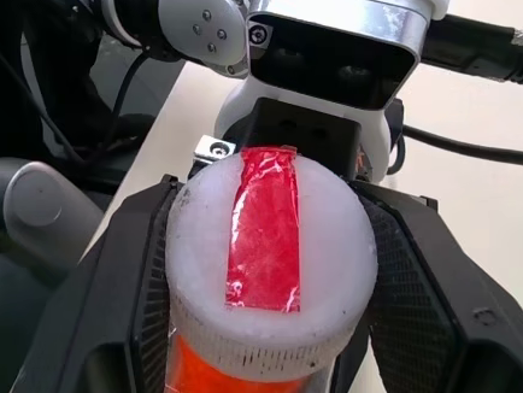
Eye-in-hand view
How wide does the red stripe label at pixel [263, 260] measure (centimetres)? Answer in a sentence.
The true width of the red stripe label at pixel [263, 260] is 1.1cm.

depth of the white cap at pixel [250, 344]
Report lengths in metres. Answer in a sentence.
The estimated depth of the white cap at pixel [250, 344] from the camera is 0.070m.

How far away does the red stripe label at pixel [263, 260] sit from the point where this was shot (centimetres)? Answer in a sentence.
The depth of the red stripe label at pixel [263, 260] is 7.6cm.

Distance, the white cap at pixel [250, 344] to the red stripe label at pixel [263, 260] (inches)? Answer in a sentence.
distance from the white cap at pixel [250, 344] to the red stripe label at pixel [263, 260] is roughly 0.5in

